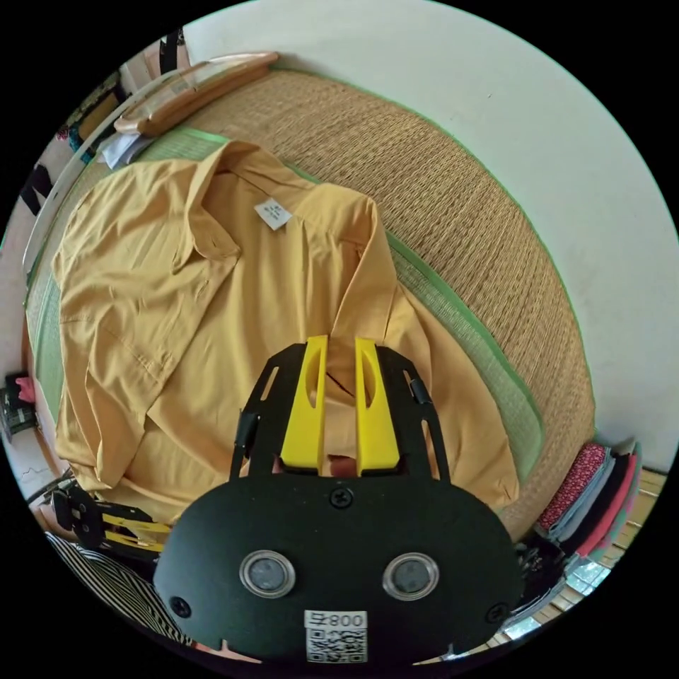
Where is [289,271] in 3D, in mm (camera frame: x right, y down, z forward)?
(-54, -73, 189)

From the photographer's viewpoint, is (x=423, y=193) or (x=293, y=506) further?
(x=423, y=193)

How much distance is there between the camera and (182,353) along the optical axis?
7.10 inches

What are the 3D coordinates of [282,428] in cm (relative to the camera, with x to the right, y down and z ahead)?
(-2.2, 3.1, 6.7)

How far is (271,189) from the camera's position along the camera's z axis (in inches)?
7.12

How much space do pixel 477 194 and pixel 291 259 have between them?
320 mm

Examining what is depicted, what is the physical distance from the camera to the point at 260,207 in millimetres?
182

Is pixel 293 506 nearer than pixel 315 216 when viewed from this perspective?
Yes

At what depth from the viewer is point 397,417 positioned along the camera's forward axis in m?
0.072

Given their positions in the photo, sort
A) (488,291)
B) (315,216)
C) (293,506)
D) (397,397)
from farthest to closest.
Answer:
(488,291)
(315,216)
(397,397)
(293,506)

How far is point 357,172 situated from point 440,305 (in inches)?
8.07

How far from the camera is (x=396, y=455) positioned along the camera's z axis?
0.198 ft

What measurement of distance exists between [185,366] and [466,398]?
1.093 feet

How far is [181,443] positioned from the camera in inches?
6.86

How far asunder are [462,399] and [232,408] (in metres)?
0.267

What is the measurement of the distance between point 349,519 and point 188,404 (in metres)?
0.232

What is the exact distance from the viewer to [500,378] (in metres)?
0.244

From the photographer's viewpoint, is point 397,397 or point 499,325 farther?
point 499,325

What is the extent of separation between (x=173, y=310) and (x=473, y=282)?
0.379m

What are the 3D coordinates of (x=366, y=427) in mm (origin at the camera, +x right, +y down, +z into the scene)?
(8, 31, 69)

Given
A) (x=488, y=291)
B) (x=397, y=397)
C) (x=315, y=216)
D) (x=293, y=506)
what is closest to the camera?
(x=293, y=506)

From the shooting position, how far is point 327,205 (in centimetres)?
17.1

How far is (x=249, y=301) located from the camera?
187 millimetres
